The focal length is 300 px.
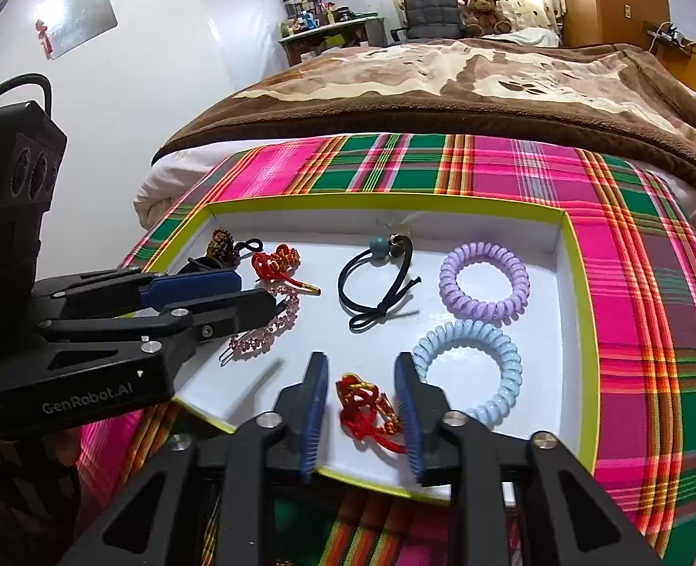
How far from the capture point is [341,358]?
0.493ft

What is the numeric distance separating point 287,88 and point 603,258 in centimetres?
86.3

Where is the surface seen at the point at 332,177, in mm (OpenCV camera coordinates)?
(-15, -99, 274)

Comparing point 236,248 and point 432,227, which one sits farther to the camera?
point 236,248

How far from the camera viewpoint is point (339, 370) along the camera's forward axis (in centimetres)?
14.6

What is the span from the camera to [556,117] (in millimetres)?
301

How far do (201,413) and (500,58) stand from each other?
136.2 cm

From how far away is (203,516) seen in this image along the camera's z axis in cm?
5.5

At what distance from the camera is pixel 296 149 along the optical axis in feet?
1.114

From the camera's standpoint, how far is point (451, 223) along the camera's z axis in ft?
0.566

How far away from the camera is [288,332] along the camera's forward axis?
6.63 inches

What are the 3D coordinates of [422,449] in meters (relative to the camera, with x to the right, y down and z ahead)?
(0.020, 0.045, 0.070)

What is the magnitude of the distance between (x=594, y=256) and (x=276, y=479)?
0.208m

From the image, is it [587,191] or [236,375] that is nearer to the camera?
[236,375]

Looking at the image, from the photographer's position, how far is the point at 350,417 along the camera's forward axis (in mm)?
122

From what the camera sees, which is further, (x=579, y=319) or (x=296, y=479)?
(x=579, y=319)

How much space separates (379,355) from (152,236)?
0.308 meters

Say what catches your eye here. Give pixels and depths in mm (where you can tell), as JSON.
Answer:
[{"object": "red knot ornament", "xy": [369, 406], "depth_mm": 120}, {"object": "blue coil tie", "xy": [468, 366]}]
